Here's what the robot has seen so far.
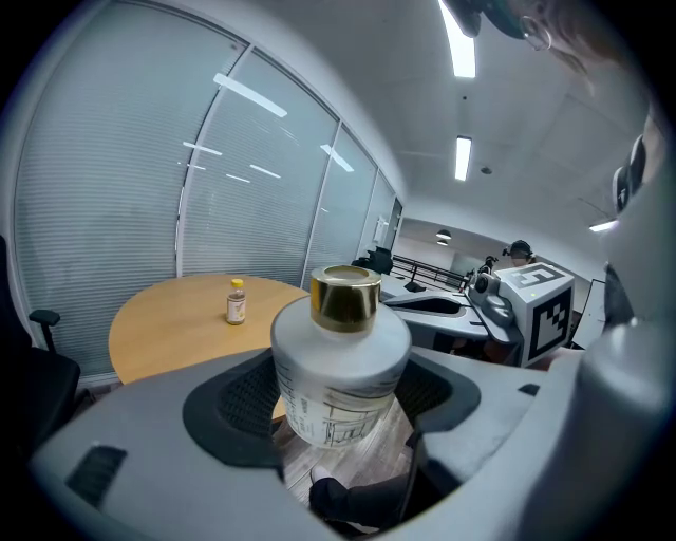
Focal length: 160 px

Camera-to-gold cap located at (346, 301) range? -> 5.3 cm
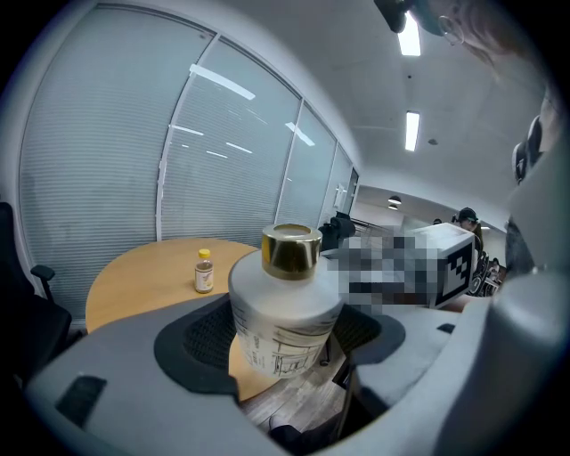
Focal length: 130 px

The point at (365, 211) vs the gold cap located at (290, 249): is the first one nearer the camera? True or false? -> false
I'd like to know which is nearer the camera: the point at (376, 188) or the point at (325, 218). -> the point at (325, 218)
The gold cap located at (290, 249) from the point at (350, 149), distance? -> 332.7 cm
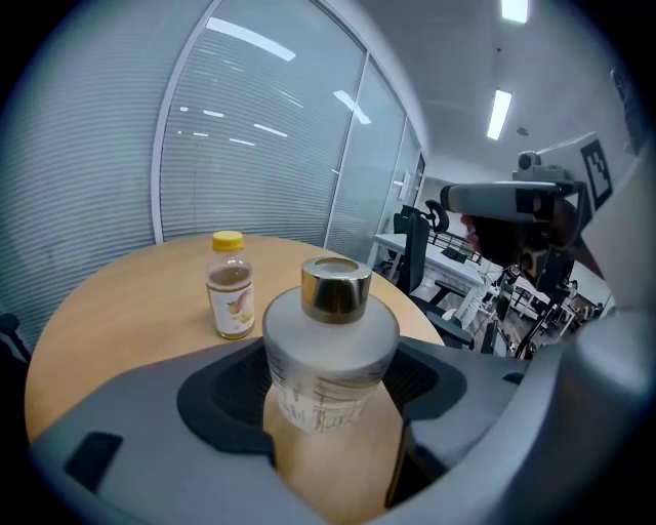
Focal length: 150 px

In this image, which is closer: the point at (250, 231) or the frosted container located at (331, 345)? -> the frosted container located at (331, 345)
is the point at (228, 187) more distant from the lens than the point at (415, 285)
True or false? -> false
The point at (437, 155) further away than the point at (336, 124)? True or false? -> true
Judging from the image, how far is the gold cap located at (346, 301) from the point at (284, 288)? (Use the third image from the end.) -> 103.0 cm
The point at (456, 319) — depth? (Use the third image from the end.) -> 12.7 cm
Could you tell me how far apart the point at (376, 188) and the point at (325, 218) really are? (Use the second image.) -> 231.9 cm
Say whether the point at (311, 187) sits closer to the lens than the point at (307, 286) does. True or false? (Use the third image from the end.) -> true
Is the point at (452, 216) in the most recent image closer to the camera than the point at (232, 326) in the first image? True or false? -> false
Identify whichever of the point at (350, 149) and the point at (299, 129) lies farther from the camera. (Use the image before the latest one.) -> the point at (350, 149)
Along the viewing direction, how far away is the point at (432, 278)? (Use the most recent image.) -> 279.2 cm
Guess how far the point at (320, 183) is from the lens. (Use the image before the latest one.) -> 201.5 cm
